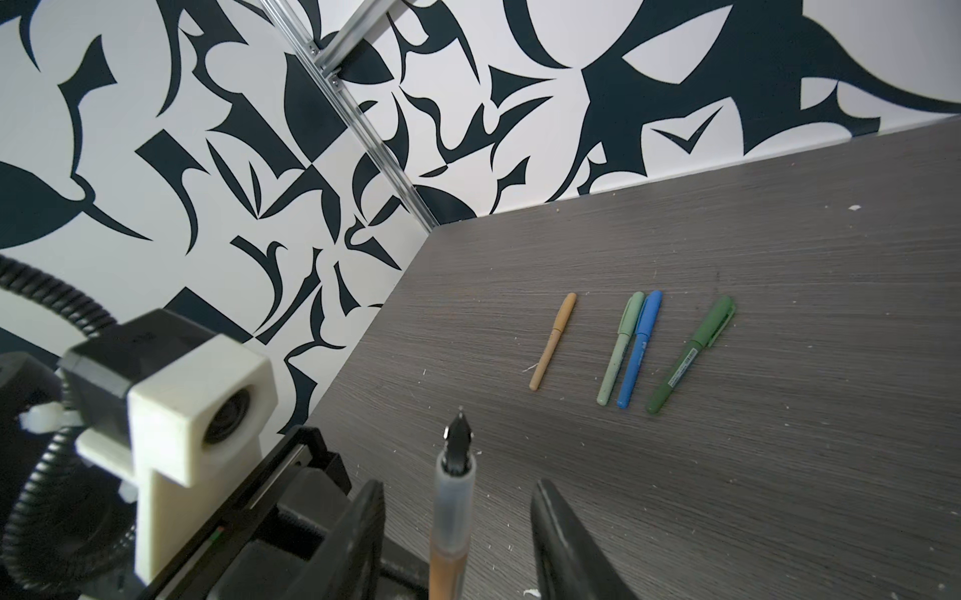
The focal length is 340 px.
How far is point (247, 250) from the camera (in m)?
0.638
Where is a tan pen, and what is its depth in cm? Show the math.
Location: (572, 296)
Opposite edges: (531, 390), (572, 293)
Span in pixels = √((572 − 531)² + (390 − 293)²) = 105 px
True span ≈ 13.7 cm
Distance from the camera = focal length × true span ÷ span in pixels = 340 × 13.7 ÷ 105 = 44.4 cm
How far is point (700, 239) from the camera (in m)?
0.410
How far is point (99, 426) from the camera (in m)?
0.103
